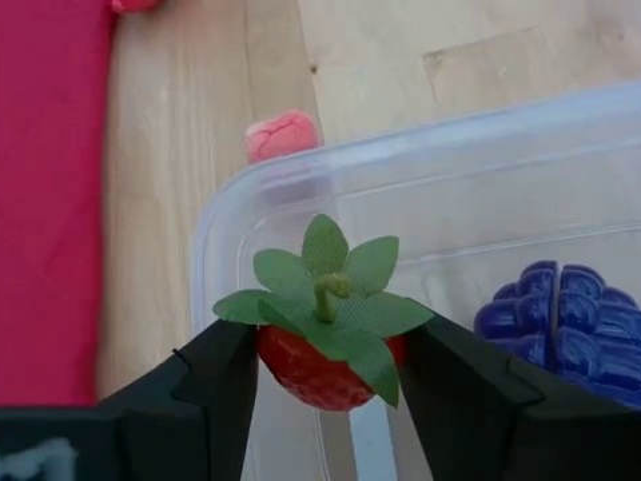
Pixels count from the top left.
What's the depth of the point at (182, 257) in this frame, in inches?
6.7 in.
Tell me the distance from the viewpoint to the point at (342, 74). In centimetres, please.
18.8 cm, roughly.
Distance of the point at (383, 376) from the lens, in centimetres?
The camera is 8.2 cm from the point at (383, 376).
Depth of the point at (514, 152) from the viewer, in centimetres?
The point at (514, 152) sits about 16.6 cm away.
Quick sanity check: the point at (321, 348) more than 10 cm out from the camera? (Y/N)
N
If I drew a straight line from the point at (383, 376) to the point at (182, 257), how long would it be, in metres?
0.112 m
